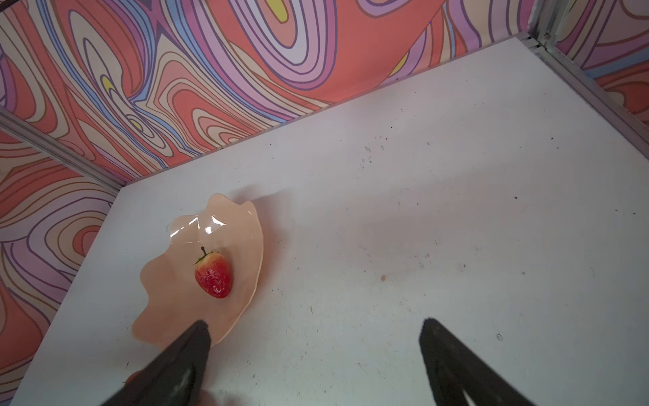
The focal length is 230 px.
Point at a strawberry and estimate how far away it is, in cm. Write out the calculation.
Pixel: (213, 276)
Edge pixels: (195, 268), (232, 279)
Apparent size = √((232 − 195)² + (279 − 268)²) = 39 px
True size ≈ 6.2 cm
Distance from the camera = focal length × true size ÷ apparent size = 230 × 6.2 ÷ 39 = 36.6 cm
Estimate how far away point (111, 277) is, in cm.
55.0
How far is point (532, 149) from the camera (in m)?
0.315
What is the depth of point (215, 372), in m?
0.336
